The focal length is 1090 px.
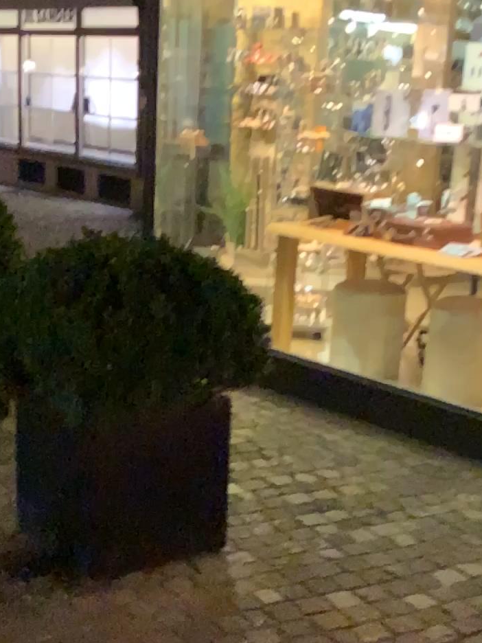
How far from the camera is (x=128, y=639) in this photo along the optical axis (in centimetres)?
286

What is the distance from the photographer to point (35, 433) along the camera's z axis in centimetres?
312

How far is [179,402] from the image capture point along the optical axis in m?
3.11

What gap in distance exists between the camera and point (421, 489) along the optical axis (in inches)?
161

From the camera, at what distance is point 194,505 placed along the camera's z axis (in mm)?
3383

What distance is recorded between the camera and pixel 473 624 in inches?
117

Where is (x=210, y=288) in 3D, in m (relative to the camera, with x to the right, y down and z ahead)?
(-0.09, -0.09, 3.18)

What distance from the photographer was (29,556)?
323 cm

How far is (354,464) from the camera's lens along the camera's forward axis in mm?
4358

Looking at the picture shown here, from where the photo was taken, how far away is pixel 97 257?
3.14m
